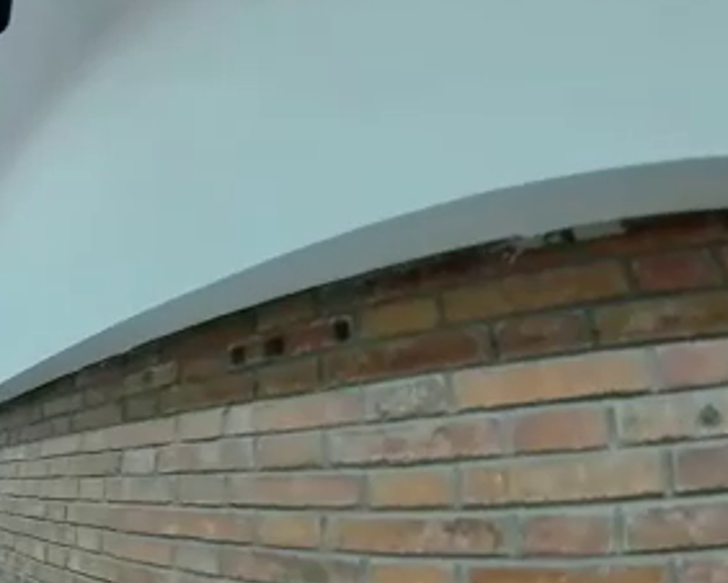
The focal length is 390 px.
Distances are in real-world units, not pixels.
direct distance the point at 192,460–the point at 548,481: 54.9cm
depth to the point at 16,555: 66.7cm
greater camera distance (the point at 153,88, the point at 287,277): the point at 153,88
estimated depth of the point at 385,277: 59.0cm
